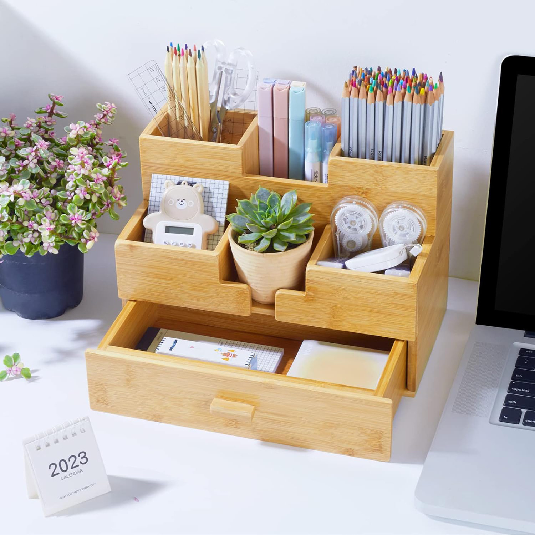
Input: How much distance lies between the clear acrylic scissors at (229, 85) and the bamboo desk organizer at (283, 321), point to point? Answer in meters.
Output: Approx. 0.27 m.
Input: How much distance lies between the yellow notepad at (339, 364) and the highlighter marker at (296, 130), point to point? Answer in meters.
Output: Approx. 0.25 m.
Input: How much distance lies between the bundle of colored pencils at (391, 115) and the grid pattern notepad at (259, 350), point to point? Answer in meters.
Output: Approx. 0.29 m.
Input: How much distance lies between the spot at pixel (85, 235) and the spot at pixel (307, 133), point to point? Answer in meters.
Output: Approx. 0.26 m.
